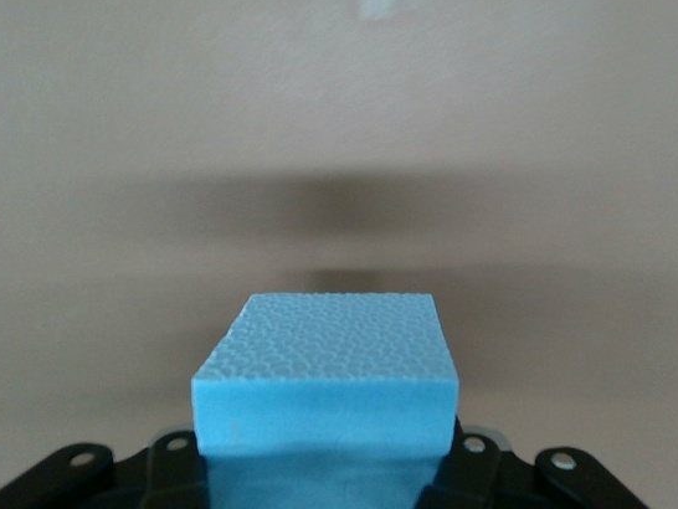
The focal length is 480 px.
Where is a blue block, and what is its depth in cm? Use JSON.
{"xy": [313, 373], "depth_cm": 10.9}
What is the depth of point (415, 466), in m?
0.110
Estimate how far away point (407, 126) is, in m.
0.207
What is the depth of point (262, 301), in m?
0.152
